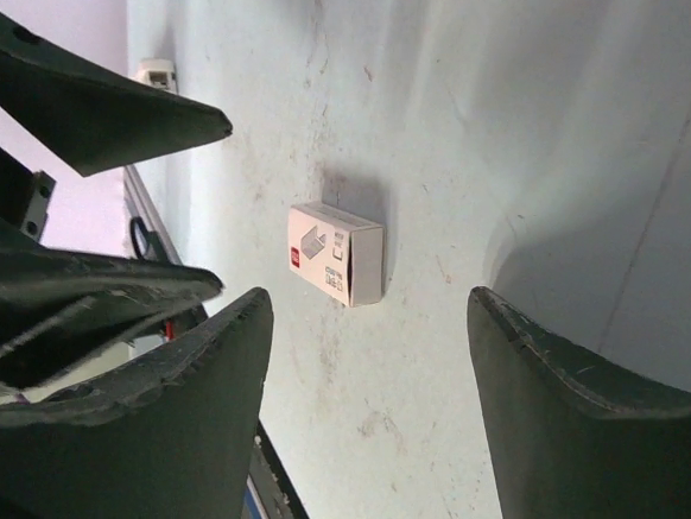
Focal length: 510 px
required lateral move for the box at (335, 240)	Left.
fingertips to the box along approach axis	40mm.
